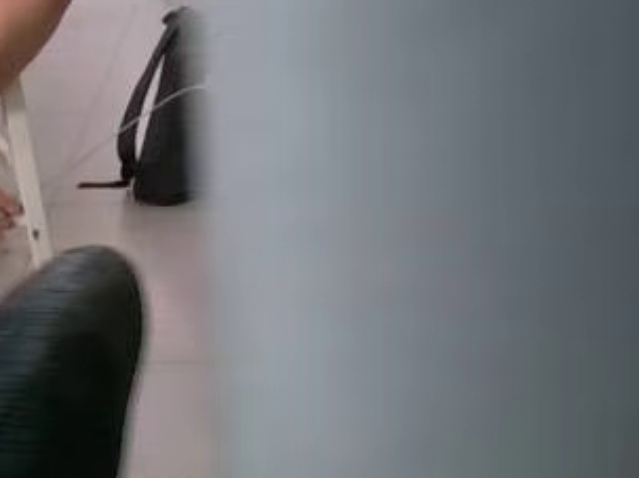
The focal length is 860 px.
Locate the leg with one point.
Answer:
(555, 173)

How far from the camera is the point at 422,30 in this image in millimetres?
77

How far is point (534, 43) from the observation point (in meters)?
0.075

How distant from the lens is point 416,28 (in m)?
0.077

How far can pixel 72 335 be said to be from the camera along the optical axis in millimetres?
80

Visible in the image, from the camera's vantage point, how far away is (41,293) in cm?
8.8

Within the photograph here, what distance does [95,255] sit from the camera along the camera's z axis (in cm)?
9.9

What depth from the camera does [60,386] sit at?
75mm

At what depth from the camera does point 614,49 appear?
0.074m
